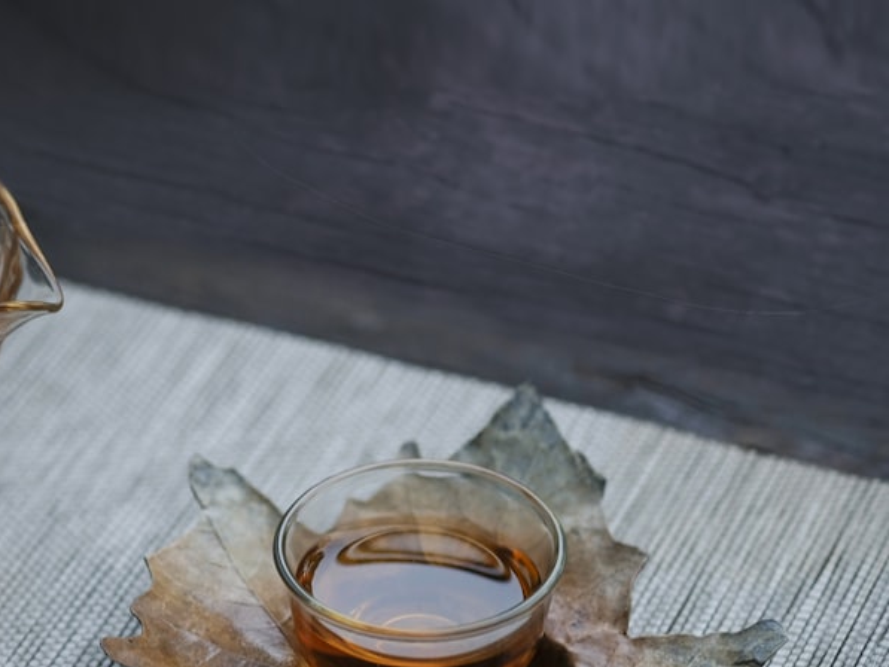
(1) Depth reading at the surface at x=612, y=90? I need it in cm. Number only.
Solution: 74.4
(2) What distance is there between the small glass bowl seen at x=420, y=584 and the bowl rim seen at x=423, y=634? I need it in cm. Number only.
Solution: 3.3
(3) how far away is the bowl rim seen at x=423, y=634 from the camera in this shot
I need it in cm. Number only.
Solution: 50.3
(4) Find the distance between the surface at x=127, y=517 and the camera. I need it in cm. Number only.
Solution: 59.7
